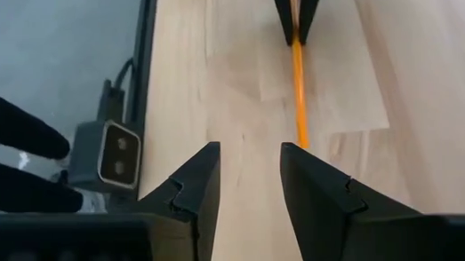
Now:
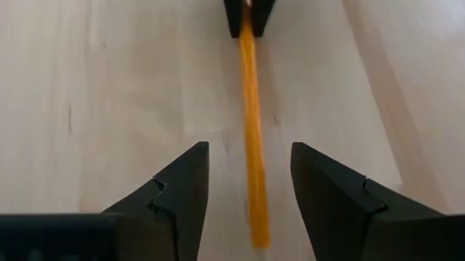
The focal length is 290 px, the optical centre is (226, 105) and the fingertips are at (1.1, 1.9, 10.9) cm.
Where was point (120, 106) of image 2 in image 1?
[225, 90]
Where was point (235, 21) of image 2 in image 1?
[288, 34]
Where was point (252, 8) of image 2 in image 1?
[299, 26]
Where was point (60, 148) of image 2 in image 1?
[196, 112]
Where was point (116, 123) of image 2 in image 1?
[224, 99]
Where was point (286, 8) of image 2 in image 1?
[322, 24]
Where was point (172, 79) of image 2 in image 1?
[253, 73]
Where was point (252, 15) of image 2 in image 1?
[299, 30]
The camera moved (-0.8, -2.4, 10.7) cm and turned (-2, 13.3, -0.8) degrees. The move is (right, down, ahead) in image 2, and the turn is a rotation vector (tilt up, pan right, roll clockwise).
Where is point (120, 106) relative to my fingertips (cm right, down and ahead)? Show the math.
Match in image 1: (225, 90)
Lens distortion: small
With the camera's turn undone = (225, 90) rotated by (2, -13.3, 0.8) degrees = (157, 79)
Disparity in x = 157 − 120 = 37 px
Pixels from centre = 157 − 226 = -69 px
Depth = (focal length × move right − pixels from centre × move ahead) / disparity = (290 × (-0.8) − (-69) × 10.7) / 37 = (-232 − (-738.3)) / 37 = 506.3 / 37 = 13.7 cm
Right of the camera = (x − centre x) × depth / focal length = (120 − 226) × 13.7 / 290 = -5.0 cm
Down from the camera = (y − centre y) × depth / focal length = (106 − 105) × 13.7 / 290 = 0.0 cm
Offset = (right, down, depth) − fingertips = (-5.0, 0.0, 13.7) − (1.1, 1.9, 10.9) = (-6.1, -1.9, 2.8) cm
Between the fingers? no
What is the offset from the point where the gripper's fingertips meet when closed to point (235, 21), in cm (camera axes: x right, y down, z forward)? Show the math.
Match in image 1: (288, 34)
Lens distortion: small, but the shift is too small to rely on once the turn is undone
Estimated depth ≈ 13.8 cm
Right of the camera = (x − centre x) × depth / focal length = (235 − 226) × 13.8 / 290 = 0.4 cm
Down from the camera = (y − centre y) × depth / focal length = (21 − 105) × 13.8 / 290 = -4.0 cm
Offset = (right, down, depth) − fingertips = (0.4, -4.0, 13.8) − (1.1, 1.9, 10.9) = (-0.7, -5.9, 2.9) cm
Between the fingers? no
